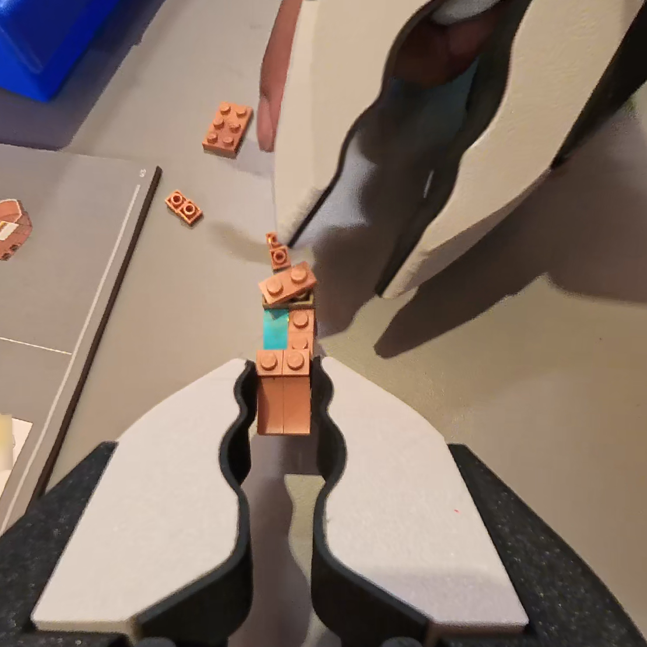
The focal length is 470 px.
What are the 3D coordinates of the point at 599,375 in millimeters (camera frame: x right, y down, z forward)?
(97, 22, 175)

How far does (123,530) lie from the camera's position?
6.7 centimetres

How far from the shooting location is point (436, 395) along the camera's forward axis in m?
0.174

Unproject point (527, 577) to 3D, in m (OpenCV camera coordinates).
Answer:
(0.029, 0.038, 0.065)

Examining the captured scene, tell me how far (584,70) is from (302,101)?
0.073 meters

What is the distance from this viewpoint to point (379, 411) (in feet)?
0.336

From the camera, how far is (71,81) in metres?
0.250

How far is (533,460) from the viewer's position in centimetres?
16.3

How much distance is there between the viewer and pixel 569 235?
20.0cm

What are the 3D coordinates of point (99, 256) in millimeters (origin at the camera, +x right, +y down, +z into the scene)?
(-98, -25, 203)

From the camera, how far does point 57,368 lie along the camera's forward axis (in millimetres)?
181

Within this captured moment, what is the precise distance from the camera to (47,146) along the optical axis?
0.768ft

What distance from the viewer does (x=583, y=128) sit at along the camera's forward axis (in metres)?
0.144
